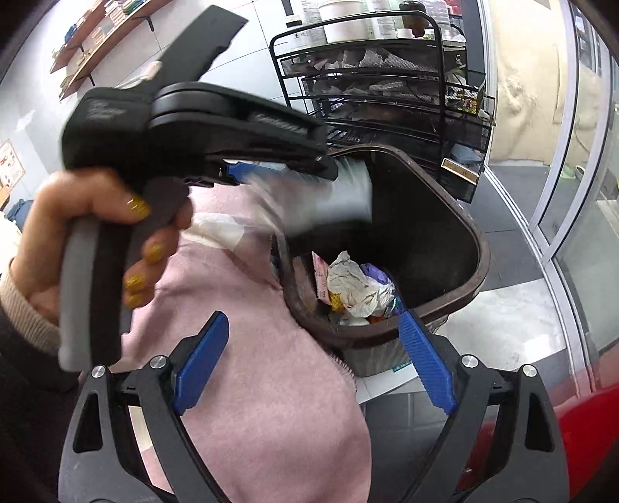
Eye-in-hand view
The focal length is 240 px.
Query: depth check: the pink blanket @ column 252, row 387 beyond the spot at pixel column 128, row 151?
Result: Yes.
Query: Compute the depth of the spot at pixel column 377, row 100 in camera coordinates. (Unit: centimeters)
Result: 46.7 cm.
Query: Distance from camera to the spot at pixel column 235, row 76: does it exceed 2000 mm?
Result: No.
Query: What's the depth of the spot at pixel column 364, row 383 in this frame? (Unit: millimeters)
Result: 403 mm.
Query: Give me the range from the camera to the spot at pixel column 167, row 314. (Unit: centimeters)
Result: 14.0 cm.
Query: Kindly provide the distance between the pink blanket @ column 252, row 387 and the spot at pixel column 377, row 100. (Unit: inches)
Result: 23.0 in.
